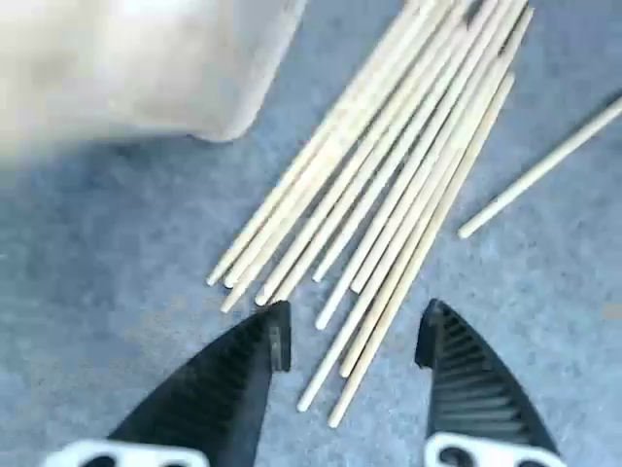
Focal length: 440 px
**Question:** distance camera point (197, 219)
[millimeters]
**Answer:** approximately 207 mm

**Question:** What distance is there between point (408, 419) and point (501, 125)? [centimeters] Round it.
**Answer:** approximately 16 cm

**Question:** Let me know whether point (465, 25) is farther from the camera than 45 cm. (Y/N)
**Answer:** N

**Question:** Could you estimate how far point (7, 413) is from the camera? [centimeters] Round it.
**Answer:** approximately 22 cm

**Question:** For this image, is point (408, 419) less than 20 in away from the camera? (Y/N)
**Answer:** Y

